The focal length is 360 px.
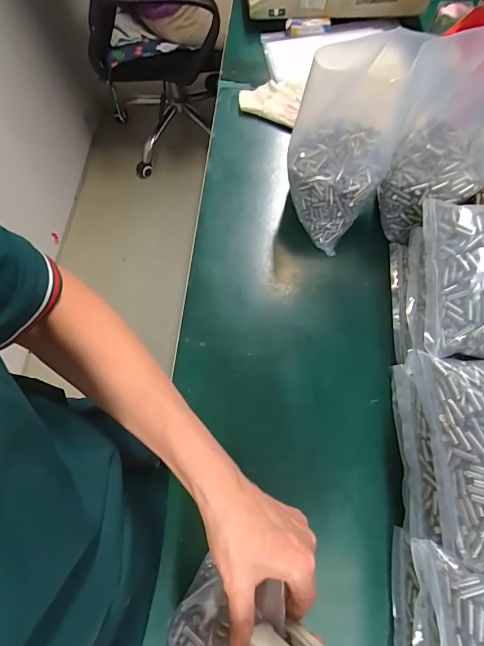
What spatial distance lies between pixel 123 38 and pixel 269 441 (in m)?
1.236

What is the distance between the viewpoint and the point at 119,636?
0.263 m

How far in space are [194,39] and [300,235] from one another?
0.974 meters

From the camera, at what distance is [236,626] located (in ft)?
0.820

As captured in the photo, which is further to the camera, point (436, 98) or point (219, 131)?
point (219, 131)

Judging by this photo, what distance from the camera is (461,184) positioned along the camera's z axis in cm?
42.6

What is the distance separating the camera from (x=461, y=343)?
33.9 cm

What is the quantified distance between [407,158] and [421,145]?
0.078ft

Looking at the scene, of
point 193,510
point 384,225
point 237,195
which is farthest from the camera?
point 237,195

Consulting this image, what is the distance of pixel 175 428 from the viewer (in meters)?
0.259

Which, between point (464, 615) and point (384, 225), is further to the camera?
point (384, 225)

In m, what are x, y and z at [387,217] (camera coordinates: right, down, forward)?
(0.198, -0.143, 0.487)

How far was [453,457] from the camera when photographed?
30.9 cm

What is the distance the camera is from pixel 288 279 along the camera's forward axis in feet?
1.646

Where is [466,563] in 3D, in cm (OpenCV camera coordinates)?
(17.8, 19.0, 28.4)

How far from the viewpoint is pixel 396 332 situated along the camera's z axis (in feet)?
1.464

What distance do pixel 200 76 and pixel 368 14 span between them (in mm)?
666

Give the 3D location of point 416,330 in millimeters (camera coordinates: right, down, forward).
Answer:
(192, 8, 395)

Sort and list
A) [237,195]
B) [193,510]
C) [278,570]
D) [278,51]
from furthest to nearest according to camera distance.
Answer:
[278,51]
[237,195]
[193,510]
[278,570]

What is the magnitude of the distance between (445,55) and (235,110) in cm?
34.2

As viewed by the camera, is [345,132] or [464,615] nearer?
[464,615]

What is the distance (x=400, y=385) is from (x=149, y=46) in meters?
1.206

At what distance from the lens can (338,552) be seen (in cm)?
38.0
